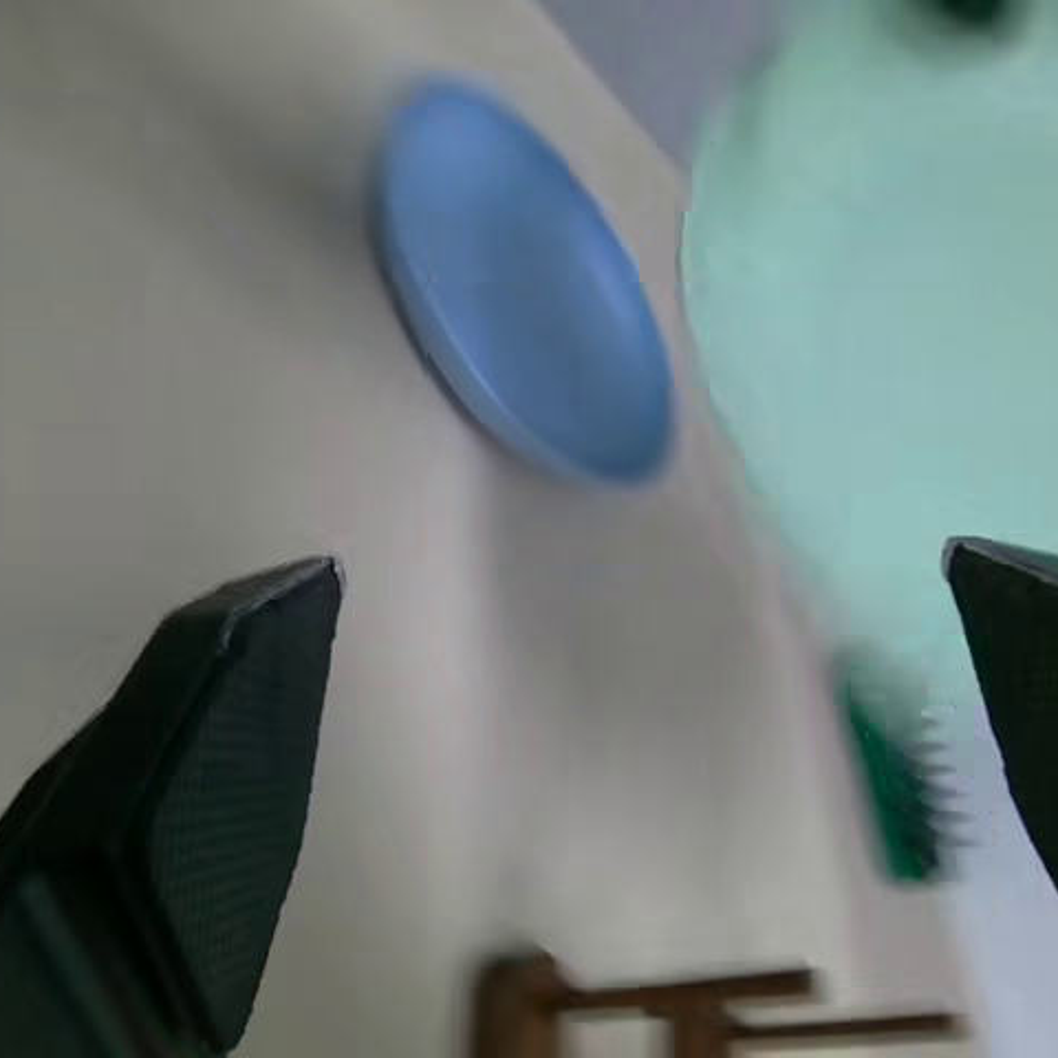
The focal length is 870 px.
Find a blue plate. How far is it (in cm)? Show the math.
Pixel: (516, 292)
Edge pixels: (399, 110), (640, 479)
Size in the image = √((640 − 399)² + (479 − 110)²) = 441 px
Physical size ≈ 18.6 cm
Depth = focal length × physical size / size in the image = 870 × 18.6 / 441 = 36.7 cm
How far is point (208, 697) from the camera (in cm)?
6.6
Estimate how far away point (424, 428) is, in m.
0.308
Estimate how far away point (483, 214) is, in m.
0.387
